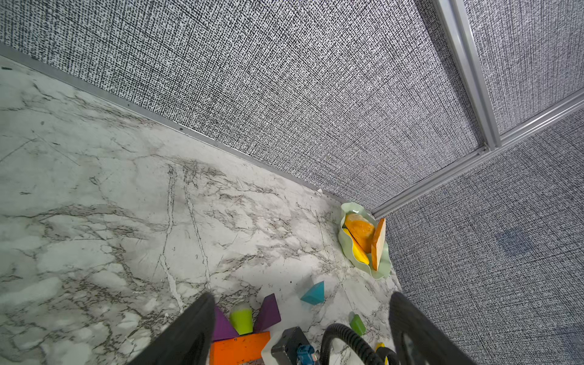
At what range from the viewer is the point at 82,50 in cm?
31.7

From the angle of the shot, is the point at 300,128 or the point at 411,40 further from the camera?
the point at 300,128

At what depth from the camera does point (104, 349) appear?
0.209 m

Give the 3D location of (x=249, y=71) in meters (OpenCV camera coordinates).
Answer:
(-0.093, -0.208, 0.394)

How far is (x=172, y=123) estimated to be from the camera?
41.7 cm

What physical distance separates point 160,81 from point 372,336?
0.680 meters

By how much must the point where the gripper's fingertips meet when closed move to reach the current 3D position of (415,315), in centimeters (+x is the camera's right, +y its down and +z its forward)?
(4.2, -0.7, -2.2)

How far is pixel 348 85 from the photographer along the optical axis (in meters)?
0.454

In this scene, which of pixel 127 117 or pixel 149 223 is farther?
pixel 127 117

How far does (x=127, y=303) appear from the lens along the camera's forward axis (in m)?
0.237

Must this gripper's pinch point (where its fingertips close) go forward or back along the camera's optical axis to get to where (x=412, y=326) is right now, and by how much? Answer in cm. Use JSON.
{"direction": "back", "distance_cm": 2.5}

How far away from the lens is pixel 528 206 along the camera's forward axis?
0.578 metres

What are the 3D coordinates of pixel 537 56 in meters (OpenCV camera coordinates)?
(0.540, -0.276, 0.461)

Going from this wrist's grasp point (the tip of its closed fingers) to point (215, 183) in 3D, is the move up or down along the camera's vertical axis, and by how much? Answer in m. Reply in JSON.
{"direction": "up", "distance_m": 0.055}

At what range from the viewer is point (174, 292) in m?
0.272

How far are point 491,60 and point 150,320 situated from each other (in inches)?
29.92

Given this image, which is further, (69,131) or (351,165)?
(351,165)

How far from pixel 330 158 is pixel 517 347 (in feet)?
2.175

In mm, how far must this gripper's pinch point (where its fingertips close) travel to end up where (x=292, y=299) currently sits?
333

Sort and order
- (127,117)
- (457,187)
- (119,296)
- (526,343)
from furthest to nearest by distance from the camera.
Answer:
(457,187) → (526,343) → (127,117) → (119,296)

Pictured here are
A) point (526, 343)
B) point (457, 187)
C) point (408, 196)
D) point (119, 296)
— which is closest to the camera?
point (119, 296)

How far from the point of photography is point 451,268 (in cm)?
66.1

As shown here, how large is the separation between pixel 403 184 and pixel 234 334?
2.416 ft

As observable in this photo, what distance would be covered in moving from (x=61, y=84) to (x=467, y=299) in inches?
40.30

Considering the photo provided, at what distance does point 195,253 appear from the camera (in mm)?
314

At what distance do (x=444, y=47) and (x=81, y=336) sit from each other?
0.694m

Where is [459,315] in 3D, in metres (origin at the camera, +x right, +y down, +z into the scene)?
(0.488, 0.367, 0.617)
